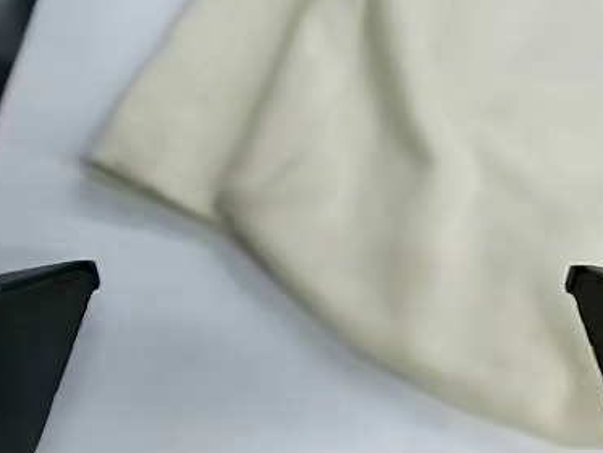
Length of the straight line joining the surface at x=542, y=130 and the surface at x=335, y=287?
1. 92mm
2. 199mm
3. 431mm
1.
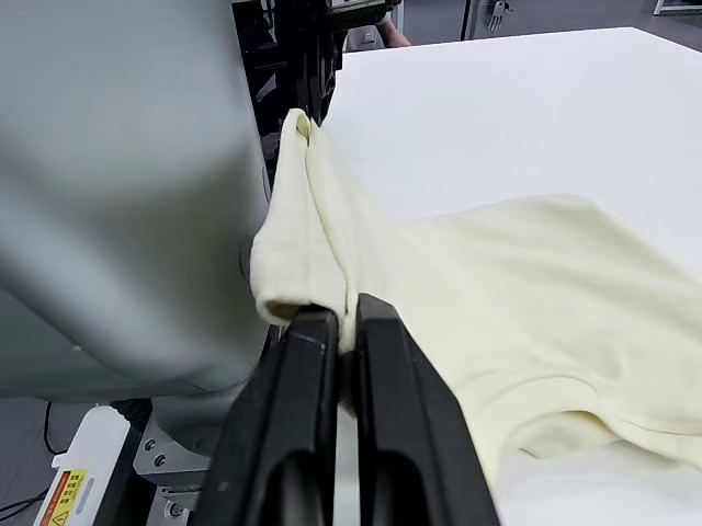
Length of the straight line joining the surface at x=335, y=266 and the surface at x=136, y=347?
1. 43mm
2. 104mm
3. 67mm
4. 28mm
3.
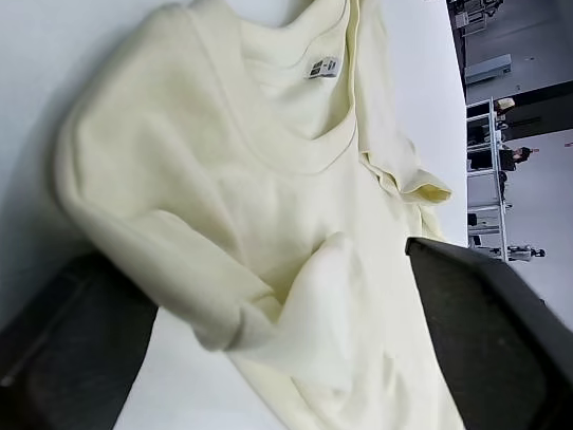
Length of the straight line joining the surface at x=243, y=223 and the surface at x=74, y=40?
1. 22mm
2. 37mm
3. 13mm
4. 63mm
4.
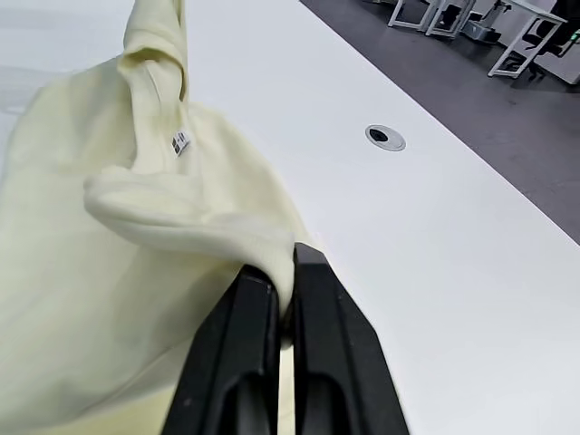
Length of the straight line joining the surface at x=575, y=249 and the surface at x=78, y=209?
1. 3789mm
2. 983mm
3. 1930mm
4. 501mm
4.
